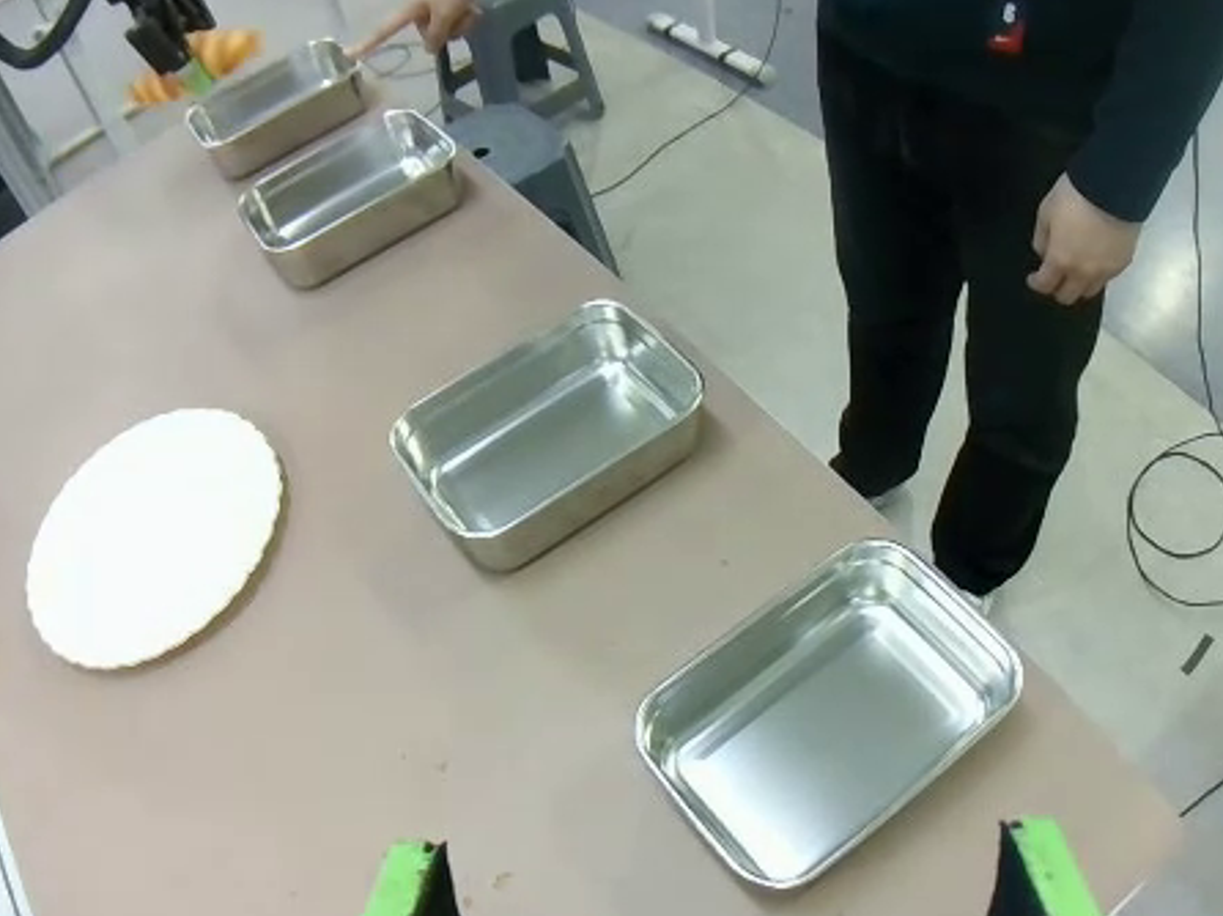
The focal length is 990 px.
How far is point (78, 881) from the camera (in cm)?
53.7
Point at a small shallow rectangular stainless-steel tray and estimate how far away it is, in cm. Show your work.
Location: (856, 687)
Opposite edges: (691, 819), (963, 601)
Span in the image = √((963 - 691)² + (819 - 601)²) = 349 px
Actual span ≈ 18.8 cm
Distance = focal length · actual span / span in the image = 990 · 18.8 / 349 = 53.3 cm
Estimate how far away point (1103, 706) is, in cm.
144.6
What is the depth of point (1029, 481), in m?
1.243
